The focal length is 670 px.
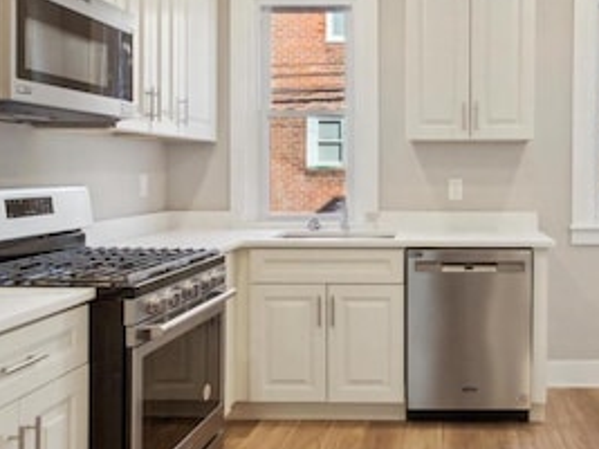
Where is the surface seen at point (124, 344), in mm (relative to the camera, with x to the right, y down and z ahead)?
(-481, 340, 2131)

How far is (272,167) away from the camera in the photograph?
13.8ft

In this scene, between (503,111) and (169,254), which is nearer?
(169,254)

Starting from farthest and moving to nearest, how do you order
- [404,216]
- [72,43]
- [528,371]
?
1. [404,216]
2. [528,371]
3. [72,43]

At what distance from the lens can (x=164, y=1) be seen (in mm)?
3314

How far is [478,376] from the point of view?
3.29m

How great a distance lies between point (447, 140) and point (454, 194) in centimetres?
36

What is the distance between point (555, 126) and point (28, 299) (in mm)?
2870

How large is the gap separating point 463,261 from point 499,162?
0.83 meters

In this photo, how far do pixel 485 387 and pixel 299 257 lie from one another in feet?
3.72

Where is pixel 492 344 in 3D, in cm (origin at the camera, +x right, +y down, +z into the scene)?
(96, 59, 325)

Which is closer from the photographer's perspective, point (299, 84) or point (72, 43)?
point (72, 43)

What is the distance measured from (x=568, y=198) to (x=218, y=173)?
81.5 inches

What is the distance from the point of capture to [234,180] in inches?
162

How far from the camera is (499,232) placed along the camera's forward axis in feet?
12.3

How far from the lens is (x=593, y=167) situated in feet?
12.1

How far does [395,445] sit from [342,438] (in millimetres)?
274

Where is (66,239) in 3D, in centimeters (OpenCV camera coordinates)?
(-88, 5, 290)

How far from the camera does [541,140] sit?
3711 millimetres

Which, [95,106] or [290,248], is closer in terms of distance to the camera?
[95,106]

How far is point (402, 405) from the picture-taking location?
3410 millimetres

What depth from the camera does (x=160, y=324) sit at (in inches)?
89.7

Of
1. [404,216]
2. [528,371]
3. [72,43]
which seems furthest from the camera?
[404,216]
